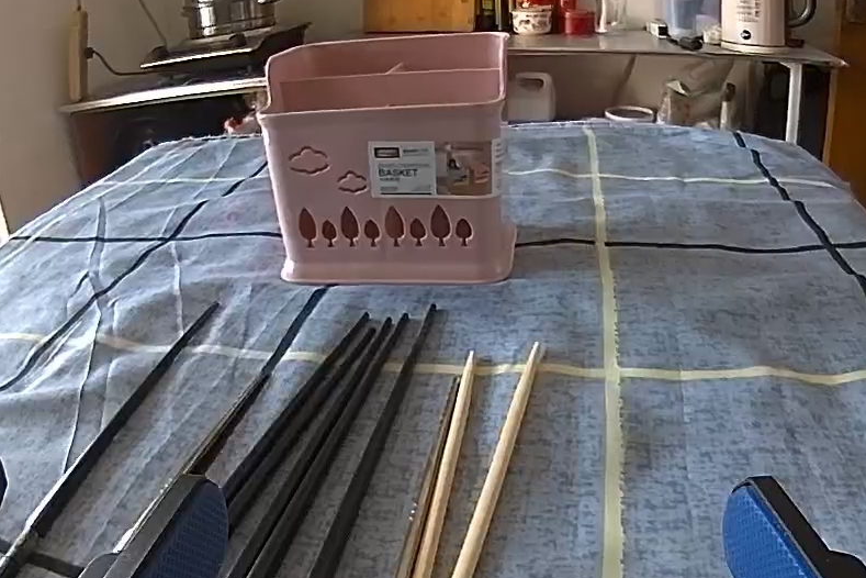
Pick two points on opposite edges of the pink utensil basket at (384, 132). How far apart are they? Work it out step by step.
True span ≈ 14.3 cm
Opposite edges: (269, 168), (503, 156)
Apparent span = √((503 - 269)² + (168 - 156)²) = 234 px
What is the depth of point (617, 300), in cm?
36.7
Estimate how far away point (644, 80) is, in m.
1.720
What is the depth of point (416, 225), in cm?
41.0
